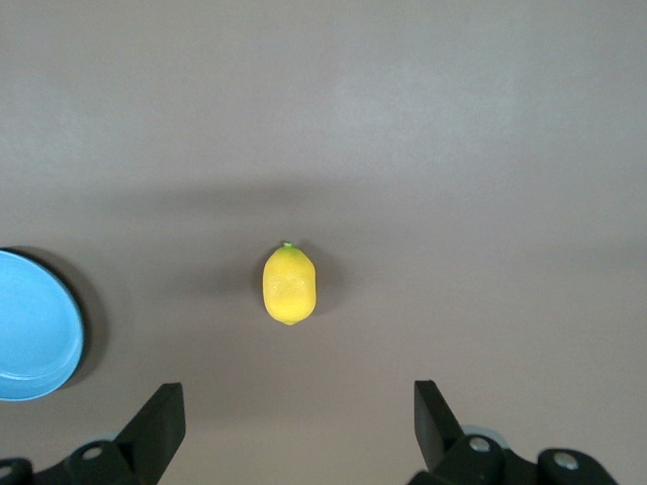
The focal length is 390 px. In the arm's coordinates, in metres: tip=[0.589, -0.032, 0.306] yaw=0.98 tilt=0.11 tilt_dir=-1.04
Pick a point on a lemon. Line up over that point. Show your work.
Lemon: pixel (289, 286)
Where the gripper would land: (325, 240)
Offset right in the picture ≈ -0.037 m
Offset up in the picture ≈ -0.038 m
Picture right, in the arm's axes = (cos(yaw), sin(yaw)) = (cos(0.98), sin(0.98)) = (0.557, 0.830)
Picture up, in the arm's axes = (-sin(yaw), cos(yaw)) = (-0.830, 0.557)
Move = offset right × picture right + offset up × picture up = -0.037 × (0.557, 0.830) + (-0.038) × (-0.830, 0.557) = (0.011, -0.052) m
Target = tip + move = (0.589, -0.032) + (0.011, -0.052) = (0.600, -0.084) m
Distance to move = √(0.011² + (-0.052)²) = 0.053 m
Lined up to begin with (within 0.02 m)? 0.053 ≥ 0.02, so no
